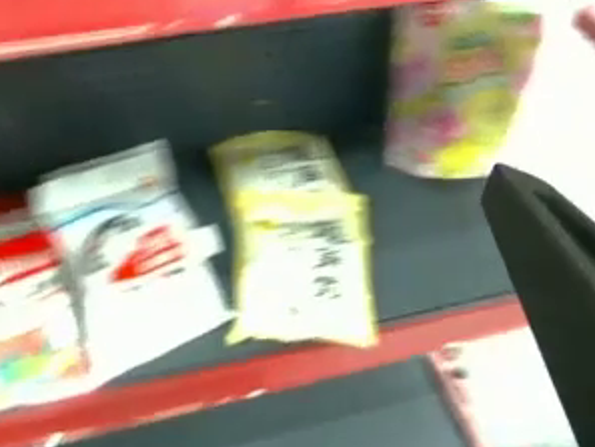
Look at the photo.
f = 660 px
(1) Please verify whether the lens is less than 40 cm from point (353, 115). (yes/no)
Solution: no
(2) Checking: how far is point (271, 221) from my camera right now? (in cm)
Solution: Roughly 70.9 cm.
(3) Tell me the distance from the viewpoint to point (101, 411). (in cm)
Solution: Looks like 57.9 cm.
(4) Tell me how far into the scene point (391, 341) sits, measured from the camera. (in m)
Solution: 0.677 m.
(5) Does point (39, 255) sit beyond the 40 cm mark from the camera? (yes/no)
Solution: yes
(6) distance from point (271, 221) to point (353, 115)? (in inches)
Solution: It comes to 8.6 in.
